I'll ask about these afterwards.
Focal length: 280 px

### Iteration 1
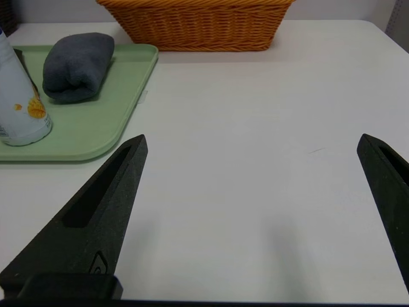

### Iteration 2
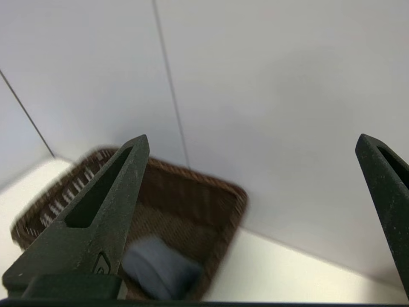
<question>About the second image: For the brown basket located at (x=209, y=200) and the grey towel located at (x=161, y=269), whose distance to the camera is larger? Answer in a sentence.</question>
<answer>Ranking the brown basket located at (x=209, y=200) and the grey towel located at (x=161, y=269) by depth, the farther comes out as the brown basket.</answer>
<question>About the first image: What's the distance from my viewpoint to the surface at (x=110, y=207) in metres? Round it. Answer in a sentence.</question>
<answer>The range from the camera to the surface at (x=110, y=207) is 0.09 metres.</answer>
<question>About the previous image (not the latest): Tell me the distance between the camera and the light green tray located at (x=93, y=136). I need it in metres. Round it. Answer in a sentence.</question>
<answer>In camera coordinates, the light green tray located at (x=93, y=136) has a depth of 0.30 metres.</answer>
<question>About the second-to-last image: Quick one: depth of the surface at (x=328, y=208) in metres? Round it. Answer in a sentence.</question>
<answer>The z-distance from the camera to the surface at (x=328, y=208) is 0.21 metres.</answer>
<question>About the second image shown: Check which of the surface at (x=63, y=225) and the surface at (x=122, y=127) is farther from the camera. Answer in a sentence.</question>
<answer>Of the surface at (x=63, y=225) and the surface at (x=122, y=127), the one with the larger depth is the surface at (x=122, y=127).</answer>
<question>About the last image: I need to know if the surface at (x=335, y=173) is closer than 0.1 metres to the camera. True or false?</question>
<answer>false</answer>
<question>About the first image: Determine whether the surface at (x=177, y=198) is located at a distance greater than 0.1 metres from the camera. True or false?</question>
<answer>true</answer>
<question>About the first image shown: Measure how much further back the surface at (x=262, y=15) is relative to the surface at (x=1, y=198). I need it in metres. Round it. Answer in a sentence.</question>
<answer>The range offset of the surface at (x=262, y=15) beyond the surface at (x=1, y=198) is 0.14 metres.</answer>
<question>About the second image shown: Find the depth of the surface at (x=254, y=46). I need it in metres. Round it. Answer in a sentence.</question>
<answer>The surface at (x=254, y=46) sits 0.26 metres from the camera.</answer>
